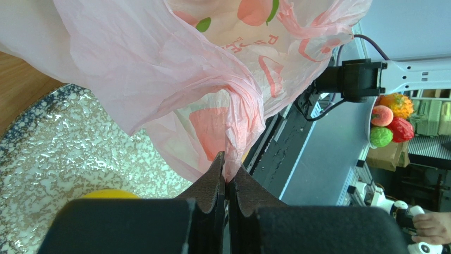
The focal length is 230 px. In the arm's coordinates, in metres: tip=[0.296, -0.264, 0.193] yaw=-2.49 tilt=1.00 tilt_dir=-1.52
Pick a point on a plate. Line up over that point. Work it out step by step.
Plate: pixel (71, 156)
Spot straight below the gripper: (134, 132)
Error right in the picture: about -0.067 m
Error up in the picture: about -0.022 m
Picture right, in the arm's axes = (cos(yaw), sin(yaw)) = (cos(-2.49), sin(-2.49)) = (-0.795, -0.606)
Picture up, in the arm's axes = (-sin(yaw), cos(yaw)) = (0.606, -0.795)
Move = error right * picture right + error up * picture up = -0.067 * (-0.795, -0.606) + (-0.022) * (0.606, -0.795) = (0.040, 0.058) m
New position = tip + move = (0.296, -0.264) + (0.040, 0.058) = (0.336, -0.206) m
Length of the move = sqrt(0.040^2 + 0.058^2) = 0.070 m
Lined up before the move (within 0.02 m)? 0.070 >= 0.02, so no
